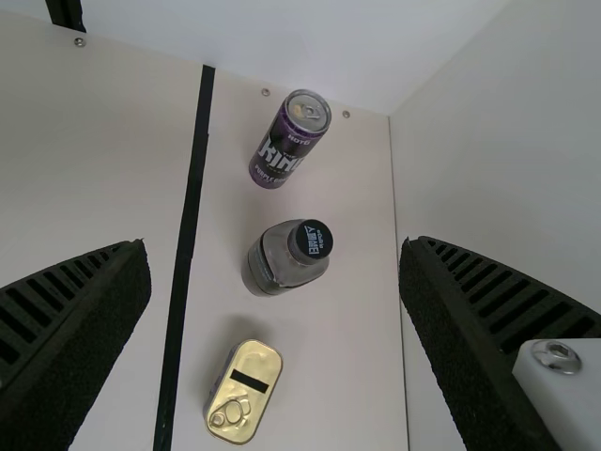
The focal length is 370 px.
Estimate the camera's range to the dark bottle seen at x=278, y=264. 358 millimeters
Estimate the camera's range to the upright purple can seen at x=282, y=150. 428 millimeters
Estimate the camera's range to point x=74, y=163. 437 millimeters
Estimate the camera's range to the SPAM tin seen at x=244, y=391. 388 millimeters
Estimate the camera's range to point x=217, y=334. 438 millimeters
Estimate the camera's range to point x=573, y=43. 357 millimeters
